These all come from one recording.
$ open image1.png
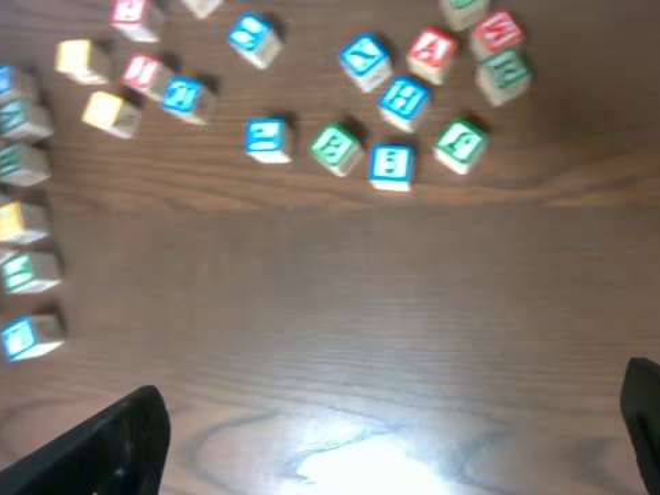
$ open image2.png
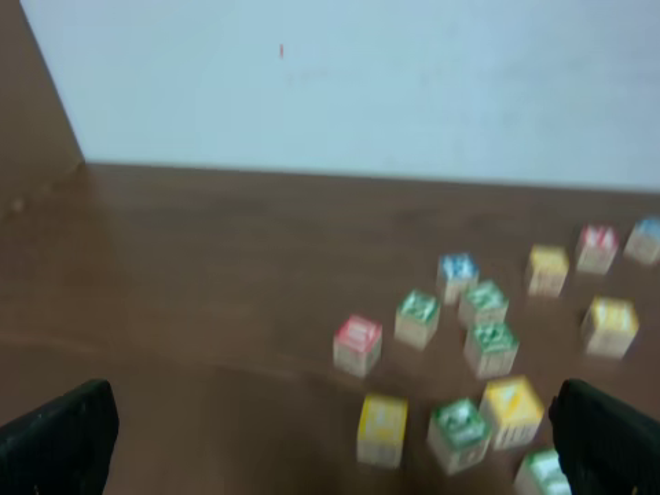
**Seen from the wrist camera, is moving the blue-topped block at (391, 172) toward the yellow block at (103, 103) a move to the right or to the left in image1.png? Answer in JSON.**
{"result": "left"}

